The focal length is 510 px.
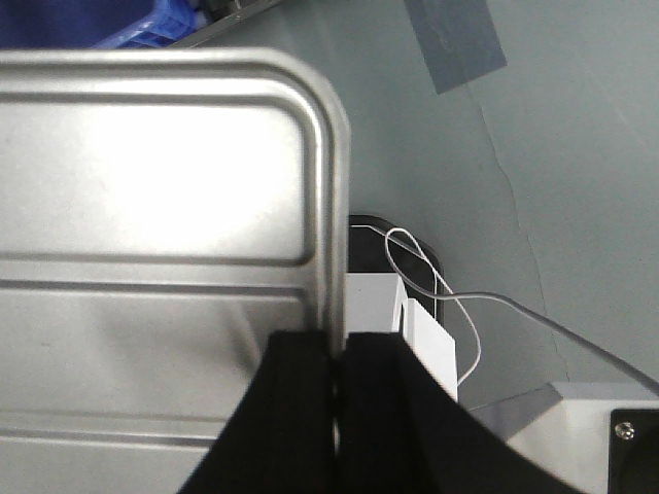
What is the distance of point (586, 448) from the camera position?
1.026ft

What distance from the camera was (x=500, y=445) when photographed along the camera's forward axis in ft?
0.248

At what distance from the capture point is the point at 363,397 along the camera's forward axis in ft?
0.308

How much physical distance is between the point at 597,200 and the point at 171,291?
0.995 meters

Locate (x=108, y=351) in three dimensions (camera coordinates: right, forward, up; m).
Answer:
(-0.057, 0.132, -0.031)

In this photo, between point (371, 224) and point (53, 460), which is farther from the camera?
point (371, 224)

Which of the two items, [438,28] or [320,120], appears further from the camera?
[438,28]

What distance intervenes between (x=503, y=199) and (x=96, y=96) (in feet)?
2.947

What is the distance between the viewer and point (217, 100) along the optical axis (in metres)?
0.116

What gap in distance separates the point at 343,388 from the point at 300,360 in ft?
0.035

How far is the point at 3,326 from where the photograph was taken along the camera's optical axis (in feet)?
0.430

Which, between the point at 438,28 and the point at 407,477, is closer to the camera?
the point at 407,477

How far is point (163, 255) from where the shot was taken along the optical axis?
122mm

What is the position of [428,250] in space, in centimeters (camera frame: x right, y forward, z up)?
(21.8, 111.7, -4.4)

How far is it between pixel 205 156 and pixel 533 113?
0.900 metres

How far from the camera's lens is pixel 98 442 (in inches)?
5.98

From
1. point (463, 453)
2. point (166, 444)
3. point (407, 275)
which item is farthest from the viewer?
point (407, 275)

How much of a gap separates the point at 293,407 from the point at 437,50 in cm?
96.5

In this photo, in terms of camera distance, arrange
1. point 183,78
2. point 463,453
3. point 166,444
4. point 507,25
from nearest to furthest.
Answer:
point 463,453 < point 183,78 < point 166,444 < point 507,25

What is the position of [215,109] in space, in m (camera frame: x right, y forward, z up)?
(-0.026, 0.115, 0.027)

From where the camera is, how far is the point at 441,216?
100.8 cm

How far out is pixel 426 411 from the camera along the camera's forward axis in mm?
85

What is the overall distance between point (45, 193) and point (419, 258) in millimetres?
1130
